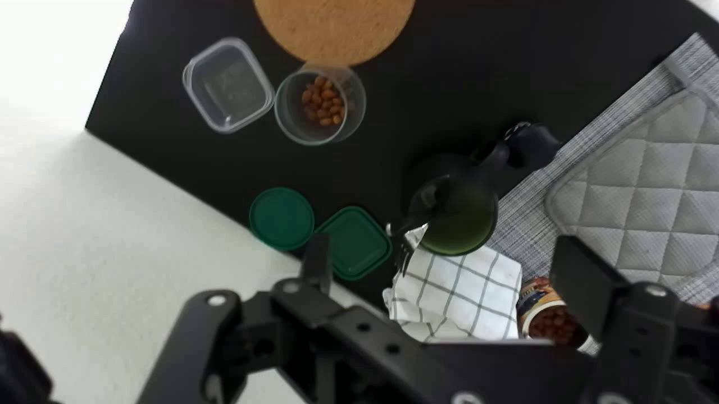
[request] So how far away from us is the checkered cloth at pixel column 460, row 292 in this picture?
[reply] 19.3 in
[request] Can you measure point column 423, row 71 to the checkered cloth at pixel column 460, row 292?
[reply] 10.3 in
[request] What is the depth value of point column 492, row 223?
[reply] 15.9 in
[request] Give me the depth of point column 558, row 51.
[reply] 17.5 in
[request] Determine whether point column 356, row 294 or point column 520, row 31 is closer to the camera.
[reply] point column 520, row 31
[request] Less than 9 in from the camera: is that where point column 221, row 32 is?
[reply] no
